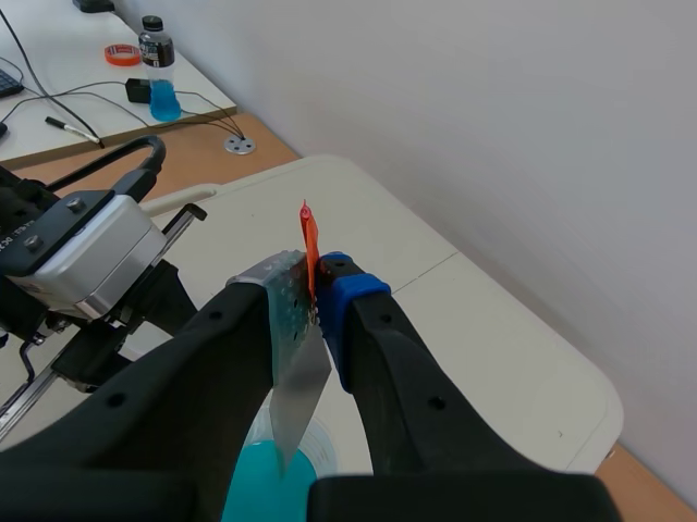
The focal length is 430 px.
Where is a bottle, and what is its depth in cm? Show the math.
Pixel: (156, 42)
Opposite edges: (146, 70), (173, 66)
Size in the image = √((173 - 146)² + (70 - 66)²) = 27 px
True size ≈ 5.9 cm
Distance = focal length · true size / size in the image = 430 · 5.9 / 27 = 94.0 cm
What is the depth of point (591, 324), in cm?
63.9
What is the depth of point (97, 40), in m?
1.188
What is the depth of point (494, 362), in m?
0.482
